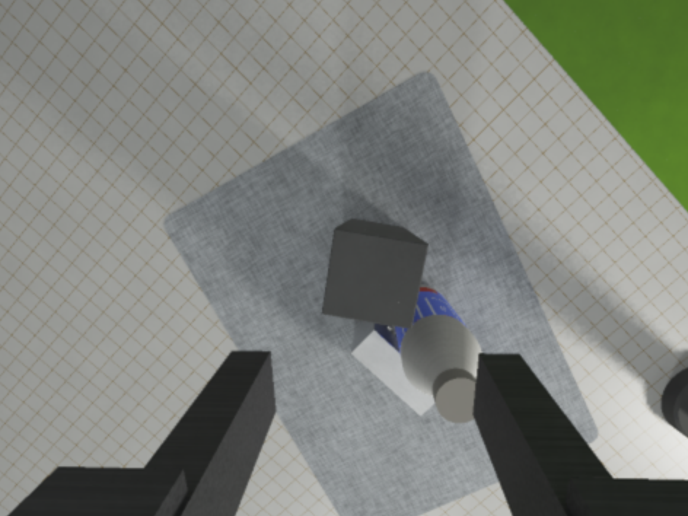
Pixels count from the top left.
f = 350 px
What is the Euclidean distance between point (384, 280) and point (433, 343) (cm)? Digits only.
7.0
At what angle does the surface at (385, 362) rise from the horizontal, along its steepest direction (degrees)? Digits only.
0
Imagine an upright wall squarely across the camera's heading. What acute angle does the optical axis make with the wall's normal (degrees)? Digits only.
80
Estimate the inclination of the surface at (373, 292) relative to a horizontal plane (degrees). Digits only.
0
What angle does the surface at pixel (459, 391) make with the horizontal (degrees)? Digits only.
0
